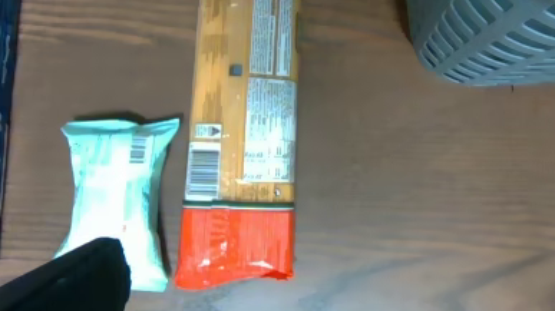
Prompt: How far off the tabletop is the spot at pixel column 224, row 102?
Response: approx. 3.3cm

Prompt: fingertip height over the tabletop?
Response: approx. 29.5cm

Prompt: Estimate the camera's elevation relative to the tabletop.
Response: approx. 39.4cm

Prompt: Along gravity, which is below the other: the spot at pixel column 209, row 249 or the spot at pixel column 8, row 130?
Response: the spot at pixel column 8, row 130

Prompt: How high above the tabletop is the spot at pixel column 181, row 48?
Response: approx. 0.0cm

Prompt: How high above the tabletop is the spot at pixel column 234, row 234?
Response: approx. 3.1cm

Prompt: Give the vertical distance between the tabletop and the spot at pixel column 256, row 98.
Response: approx. 3.4cm

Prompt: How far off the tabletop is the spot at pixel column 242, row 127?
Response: approx. 3.4cm

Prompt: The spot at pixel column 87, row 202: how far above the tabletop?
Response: approx. 3.5cm

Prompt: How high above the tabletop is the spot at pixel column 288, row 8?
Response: approx. 3.2cm

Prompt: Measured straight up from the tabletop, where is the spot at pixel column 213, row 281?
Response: approx. 1.6cm

